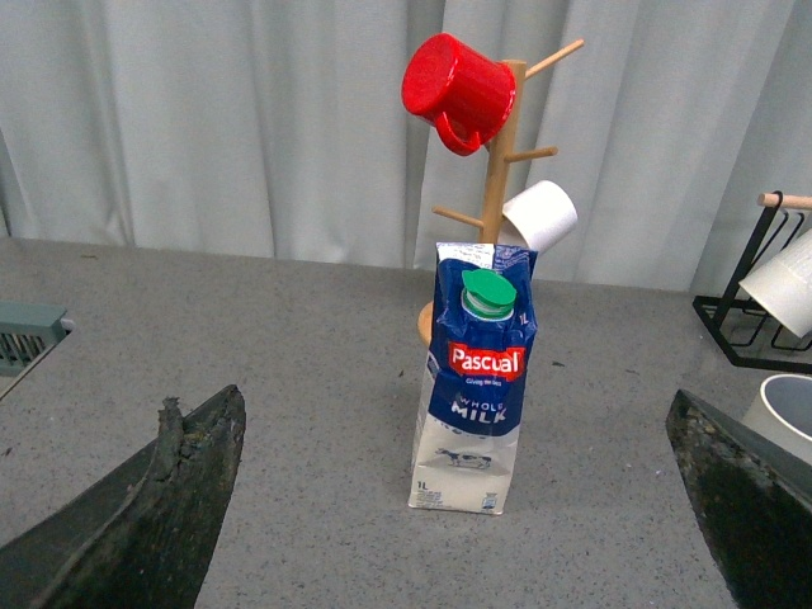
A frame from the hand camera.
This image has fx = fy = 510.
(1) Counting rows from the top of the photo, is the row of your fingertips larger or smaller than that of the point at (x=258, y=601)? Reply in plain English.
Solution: The row number is smaller for the fingertips.
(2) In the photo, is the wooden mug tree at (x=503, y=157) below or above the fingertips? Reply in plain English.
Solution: The wooden mug tree at (x=503, y=157) appears above the fingertips in the photo.
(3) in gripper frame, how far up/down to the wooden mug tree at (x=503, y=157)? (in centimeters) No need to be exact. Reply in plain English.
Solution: The gripper's vertical error to the wooden mug tree at (x=503, y=157), expressed in its own frame, is 4 cm down.
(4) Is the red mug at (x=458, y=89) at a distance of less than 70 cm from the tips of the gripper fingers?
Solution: Yes
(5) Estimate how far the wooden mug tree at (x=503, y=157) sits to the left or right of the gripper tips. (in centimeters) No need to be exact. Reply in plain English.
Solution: It's 8 cm to the right.
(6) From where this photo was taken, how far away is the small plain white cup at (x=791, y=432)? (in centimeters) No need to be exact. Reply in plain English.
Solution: It's 36 cm away.
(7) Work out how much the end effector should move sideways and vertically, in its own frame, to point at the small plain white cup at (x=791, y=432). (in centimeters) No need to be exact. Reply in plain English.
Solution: Move 26 cm to the right and 18 cm down.
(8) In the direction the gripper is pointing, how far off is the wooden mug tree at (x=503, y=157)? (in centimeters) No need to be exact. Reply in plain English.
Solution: Looks like 40 cm.
